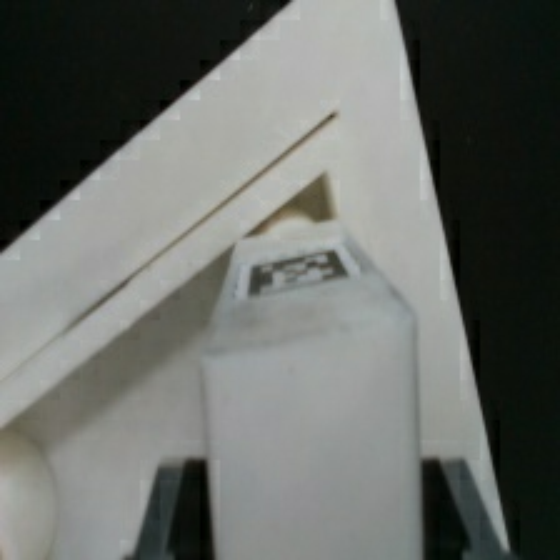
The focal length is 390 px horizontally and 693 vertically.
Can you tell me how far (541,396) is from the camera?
0.497 ft

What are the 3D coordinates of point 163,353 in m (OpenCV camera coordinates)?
(-0.047, 0.017, 0.154)

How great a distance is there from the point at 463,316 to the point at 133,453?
132 mm

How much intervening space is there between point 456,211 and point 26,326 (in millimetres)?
149

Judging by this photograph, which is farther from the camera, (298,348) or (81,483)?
(81,483)

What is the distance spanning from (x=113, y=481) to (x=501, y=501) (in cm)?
15.5

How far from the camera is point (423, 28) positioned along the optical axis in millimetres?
138

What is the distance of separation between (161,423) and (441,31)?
13.3 centimetres

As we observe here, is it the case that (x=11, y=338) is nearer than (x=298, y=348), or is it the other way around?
(x=298, y=348)

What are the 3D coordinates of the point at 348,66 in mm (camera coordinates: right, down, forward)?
(19, -34, 115)

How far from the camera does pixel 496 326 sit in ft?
0.490

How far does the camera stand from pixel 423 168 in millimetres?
118

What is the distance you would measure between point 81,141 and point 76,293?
0.129 feet

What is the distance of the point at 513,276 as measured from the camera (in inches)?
5.78

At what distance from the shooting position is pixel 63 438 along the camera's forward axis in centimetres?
16.0

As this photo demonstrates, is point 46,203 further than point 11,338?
Yes

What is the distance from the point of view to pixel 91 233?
0.124 m

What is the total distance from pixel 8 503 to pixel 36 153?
2.80 inches

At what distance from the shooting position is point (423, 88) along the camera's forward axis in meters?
0.140

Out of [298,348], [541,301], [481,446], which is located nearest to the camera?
[298,348]

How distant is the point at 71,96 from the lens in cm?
14.6

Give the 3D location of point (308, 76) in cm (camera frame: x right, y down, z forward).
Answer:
(0.7, -3.3, 11.6)

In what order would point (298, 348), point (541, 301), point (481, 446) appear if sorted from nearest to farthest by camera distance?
point (298, 348)
point (481, 446)
point (541, 301)
